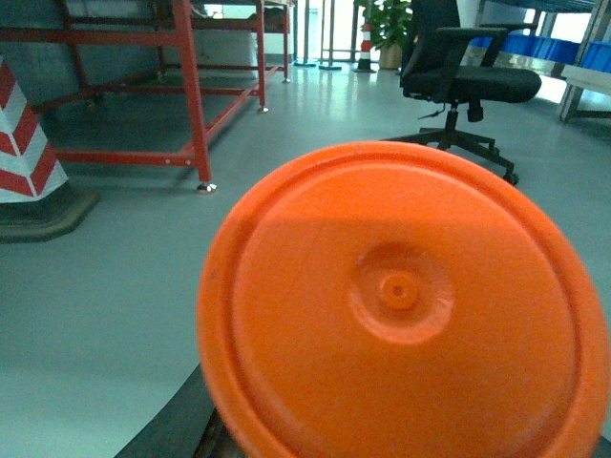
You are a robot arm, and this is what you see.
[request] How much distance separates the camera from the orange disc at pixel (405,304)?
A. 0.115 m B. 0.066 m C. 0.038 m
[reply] B
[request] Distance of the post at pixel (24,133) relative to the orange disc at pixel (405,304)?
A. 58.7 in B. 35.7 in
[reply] A
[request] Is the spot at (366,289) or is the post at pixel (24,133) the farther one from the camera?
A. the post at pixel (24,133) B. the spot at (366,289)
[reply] A
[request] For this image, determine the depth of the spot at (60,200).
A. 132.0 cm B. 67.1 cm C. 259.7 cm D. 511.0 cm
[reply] A
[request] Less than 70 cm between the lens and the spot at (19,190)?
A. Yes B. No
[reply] B
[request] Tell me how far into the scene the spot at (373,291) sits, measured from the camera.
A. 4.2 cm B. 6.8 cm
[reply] B
